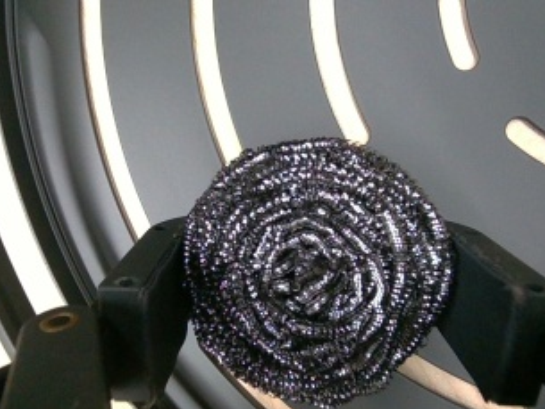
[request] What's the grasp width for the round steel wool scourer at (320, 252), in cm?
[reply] 5.4 cm.
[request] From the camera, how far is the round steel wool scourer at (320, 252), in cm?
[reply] 7.7 cm.
